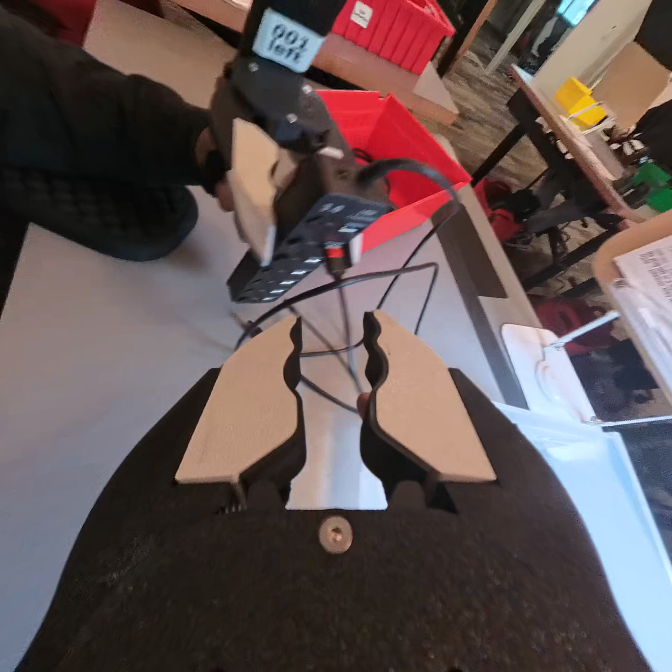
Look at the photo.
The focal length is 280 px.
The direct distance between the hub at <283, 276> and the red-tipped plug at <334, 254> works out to 0.05 m.
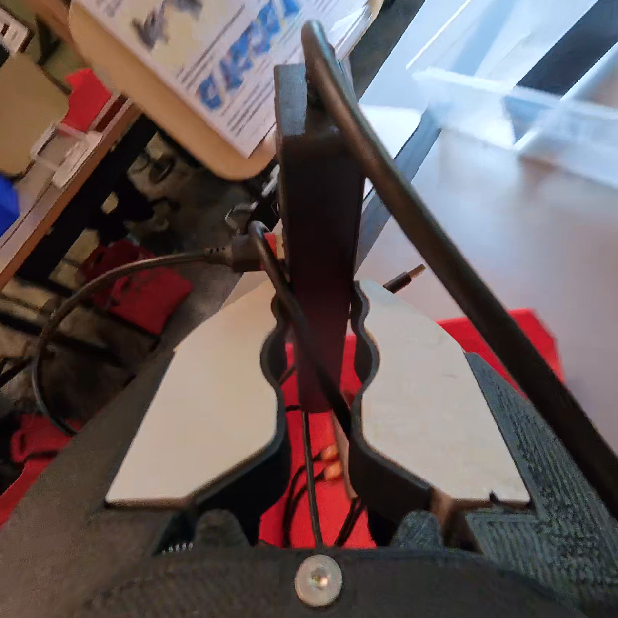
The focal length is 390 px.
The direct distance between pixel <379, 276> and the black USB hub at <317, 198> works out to 0.42 m.
